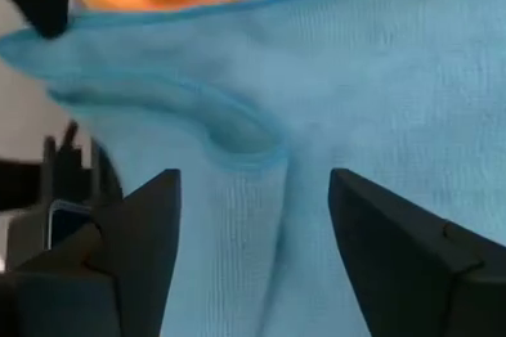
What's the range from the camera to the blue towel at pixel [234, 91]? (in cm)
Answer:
~19.2 cm.
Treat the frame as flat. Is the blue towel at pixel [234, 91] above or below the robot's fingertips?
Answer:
Above.
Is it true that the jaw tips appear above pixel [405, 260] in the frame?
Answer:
Yes.
